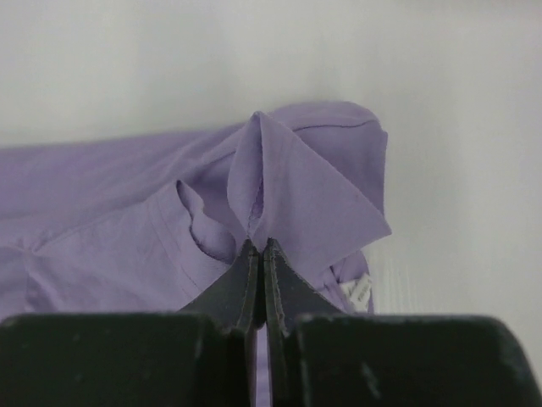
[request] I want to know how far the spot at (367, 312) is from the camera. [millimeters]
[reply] 283
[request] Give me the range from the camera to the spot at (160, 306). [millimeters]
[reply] 267
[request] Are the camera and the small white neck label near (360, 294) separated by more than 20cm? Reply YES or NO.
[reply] YES
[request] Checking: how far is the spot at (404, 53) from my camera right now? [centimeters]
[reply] 30.0
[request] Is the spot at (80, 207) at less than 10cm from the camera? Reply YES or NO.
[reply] NO
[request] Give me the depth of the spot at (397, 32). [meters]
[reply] 0.300
